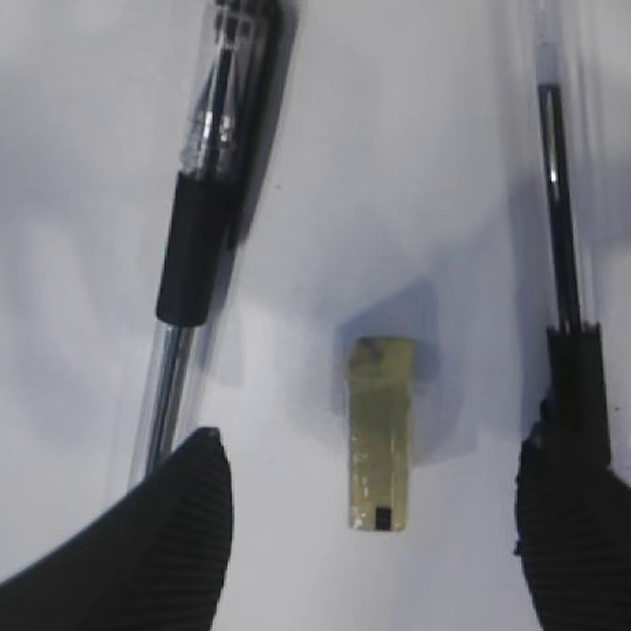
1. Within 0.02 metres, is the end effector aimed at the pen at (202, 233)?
no
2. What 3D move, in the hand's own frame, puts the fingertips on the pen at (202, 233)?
0.032 metres to the left / 0.032 metres up / 0.025 metres forward
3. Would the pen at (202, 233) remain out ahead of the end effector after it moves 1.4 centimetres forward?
yes
